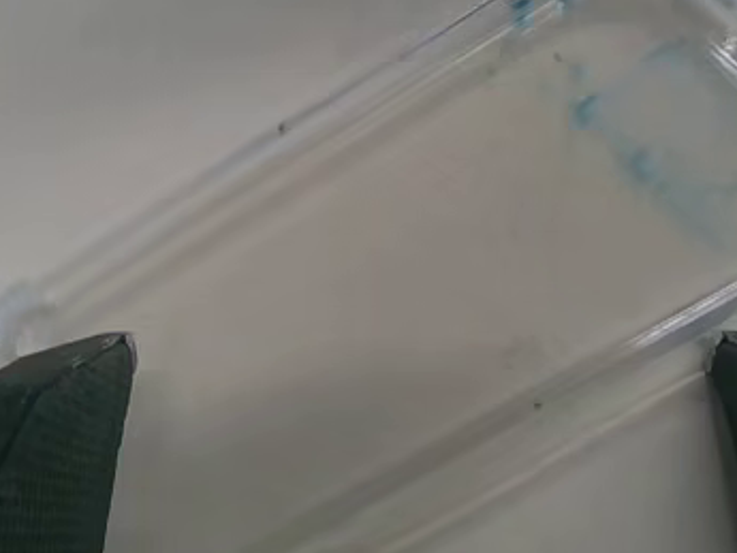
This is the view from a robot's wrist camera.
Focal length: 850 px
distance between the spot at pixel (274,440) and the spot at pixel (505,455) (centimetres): 2.8
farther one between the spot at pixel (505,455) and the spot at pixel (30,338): spot at pixel (30,338)
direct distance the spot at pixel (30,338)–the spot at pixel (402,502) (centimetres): 6.0
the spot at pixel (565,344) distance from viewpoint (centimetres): 10.2
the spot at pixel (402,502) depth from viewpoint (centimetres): 9.8
